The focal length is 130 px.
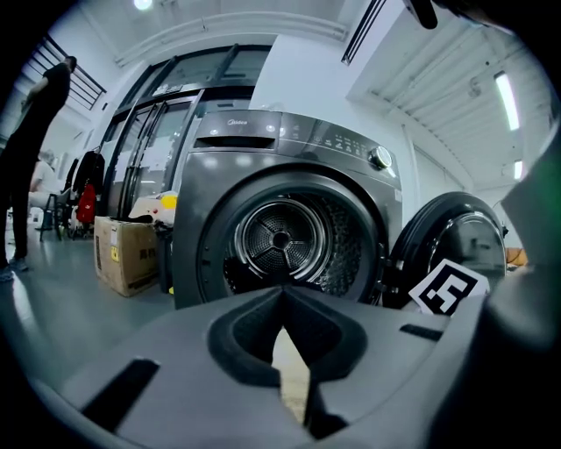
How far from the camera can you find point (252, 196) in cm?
26.4

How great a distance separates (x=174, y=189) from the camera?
1418 mm

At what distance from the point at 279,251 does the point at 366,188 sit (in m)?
0.568

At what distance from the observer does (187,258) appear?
240 millimetres

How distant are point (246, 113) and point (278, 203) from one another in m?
0.507

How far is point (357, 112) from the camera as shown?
50.02 inches

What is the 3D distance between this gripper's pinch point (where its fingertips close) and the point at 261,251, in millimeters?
644

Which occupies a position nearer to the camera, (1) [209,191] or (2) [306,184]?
(1) [209,191]

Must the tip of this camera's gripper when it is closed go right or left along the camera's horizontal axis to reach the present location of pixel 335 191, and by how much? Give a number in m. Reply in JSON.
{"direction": "right", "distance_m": 0.119}

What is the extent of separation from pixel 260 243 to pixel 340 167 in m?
0.579

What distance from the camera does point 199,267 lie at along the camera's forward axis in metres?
0.247

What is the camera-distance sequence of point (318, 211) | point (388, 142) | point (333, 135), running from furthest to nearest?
point (388, 142) > point (318, 211) > point (333, 135)

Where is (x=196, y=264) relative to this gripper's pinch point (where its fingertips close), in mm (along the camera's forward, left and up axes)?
(134, 182, -33)

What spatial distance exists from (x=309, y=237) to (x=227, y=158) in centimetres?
63.1

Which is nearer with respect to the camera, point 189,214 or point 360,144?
point 189,214

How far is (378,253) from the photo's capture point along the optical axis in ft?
0.968

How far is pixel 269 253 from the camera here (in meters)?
0.739

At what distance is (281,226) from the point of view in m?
0.750

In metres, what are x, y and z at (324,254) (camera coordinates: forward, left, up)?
(0.733, -0.258, -0.183)

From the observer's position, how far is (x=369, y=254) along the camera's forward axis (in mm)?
306

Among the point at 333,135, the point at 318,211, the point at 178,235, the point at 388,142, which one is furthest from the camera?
the point at 388,142

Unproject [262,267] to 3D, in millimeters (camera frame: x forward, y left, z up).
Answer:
(733, 101, -252)

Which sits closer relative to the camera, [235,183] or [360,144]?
[235,183]

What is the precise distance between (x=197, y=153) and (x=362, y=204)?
403 mm

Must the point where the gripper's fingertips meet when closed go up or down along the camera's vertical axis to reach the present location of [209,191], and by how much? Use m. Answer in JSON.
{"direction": "up", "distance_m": 0.117}

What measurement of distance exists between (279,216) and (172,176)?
1632mm

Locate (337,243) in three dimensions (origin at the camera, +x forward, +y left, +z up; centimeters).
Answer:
(67.3, -30.5, -10.8)
